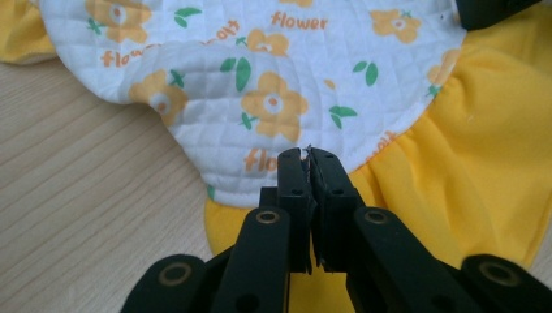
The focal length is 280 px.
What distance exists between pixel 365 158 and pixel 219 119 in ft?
0.199

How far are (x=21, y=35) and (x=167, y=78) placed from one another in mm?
96

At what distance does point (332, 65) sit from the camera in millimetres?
148

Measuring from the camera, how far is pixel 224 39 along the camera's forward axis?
0.146 m

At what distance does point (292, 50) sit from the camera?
0.149 meters

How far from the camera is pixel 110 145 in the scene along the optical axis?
131 millimetres

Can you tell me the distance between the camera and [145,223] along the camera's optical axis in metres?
0.118

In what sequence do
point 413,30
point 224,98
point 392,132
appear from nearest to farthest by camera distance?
point 224,98 < point 392,132 < point 413,30

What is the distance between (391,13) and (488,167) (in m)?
0.099

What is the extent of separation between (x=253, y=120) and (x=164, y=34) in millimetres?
77

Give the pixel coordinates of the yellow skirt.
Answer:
(456, 170)

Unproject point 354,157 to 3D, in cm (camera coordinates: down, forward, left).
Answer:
(0.0, 11.6, -3.2)

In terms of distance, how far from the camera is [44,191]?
0.397 ft

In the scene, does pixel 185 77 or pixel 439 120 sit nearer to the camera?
pixel 185 77

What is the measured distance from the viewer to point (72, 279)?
108 mm

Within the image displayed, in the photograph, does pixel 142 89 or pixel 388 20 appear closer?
pixel 142 89

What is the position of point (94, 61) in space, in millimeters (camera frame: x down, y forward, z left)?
(-43, 127, 82)

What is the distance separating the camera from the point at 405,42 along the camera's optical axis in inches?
6.15
